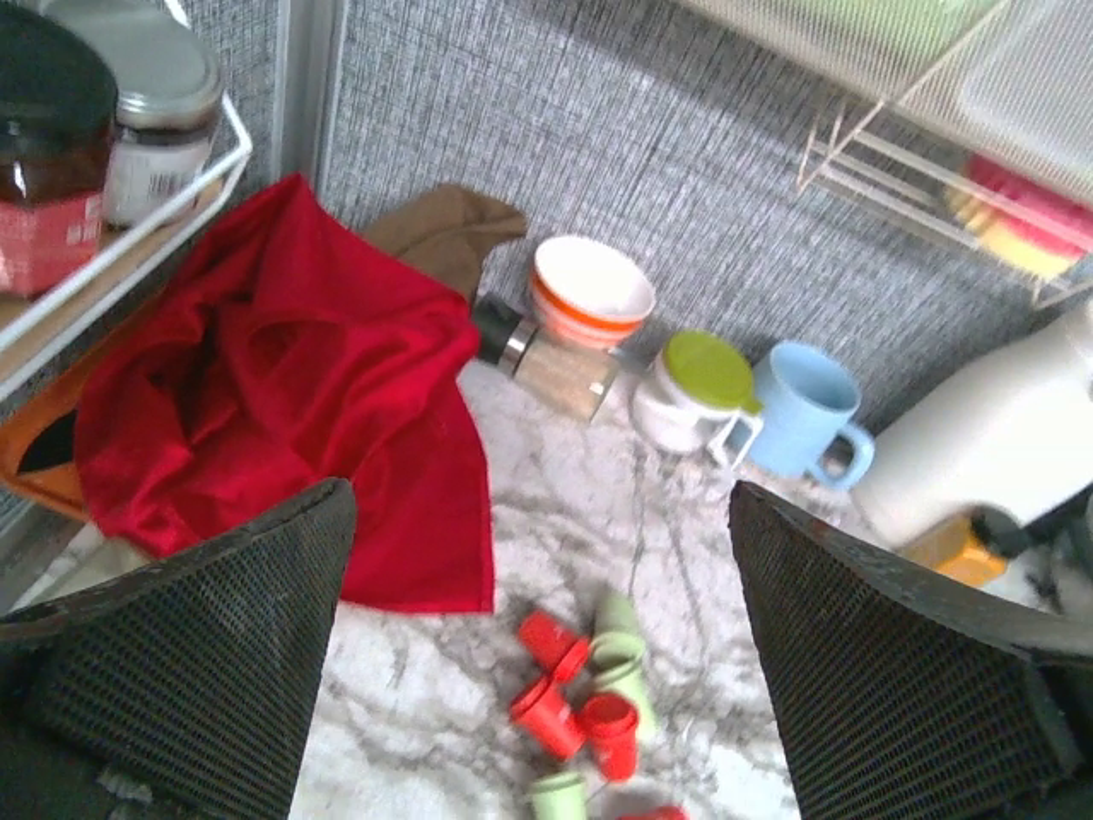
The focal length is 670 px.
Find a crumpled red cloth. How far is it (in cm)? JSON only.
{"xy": [291, 393], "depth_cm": 42.5}
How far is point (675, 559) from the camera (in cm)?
53.0
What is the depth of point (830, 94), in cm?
51.4
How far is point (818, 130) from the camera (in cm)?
52.5
